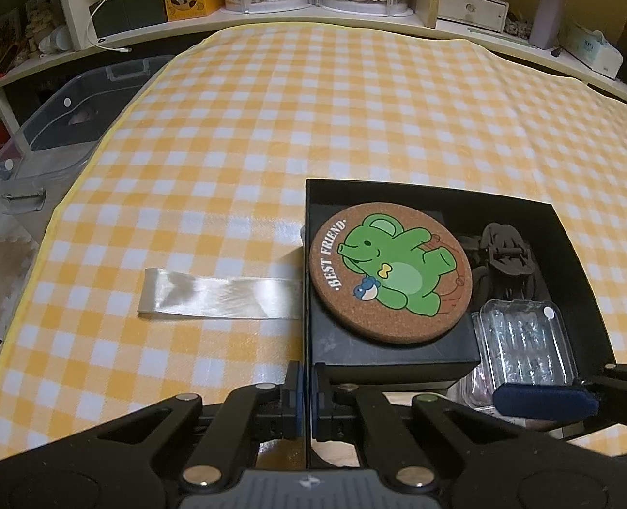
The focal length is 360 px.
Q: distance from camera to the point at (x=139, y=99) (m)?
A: I'd say 0.392 meters.
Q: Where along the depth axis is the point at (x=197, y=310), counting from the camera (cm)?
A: The depth is 23.6 centimeters.
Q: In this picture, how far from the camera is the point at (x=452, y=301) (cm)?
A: 19.0 centimeters, roughly.
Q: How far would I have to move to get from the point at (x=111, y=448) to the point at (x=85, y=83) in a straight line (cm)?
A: Looks like 82.1 centimeters.
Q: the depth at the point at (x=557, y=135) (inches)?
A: Somewhere near 16.1 inches.
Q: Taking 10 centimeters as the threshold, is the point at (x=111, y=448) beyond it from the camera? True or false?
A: false
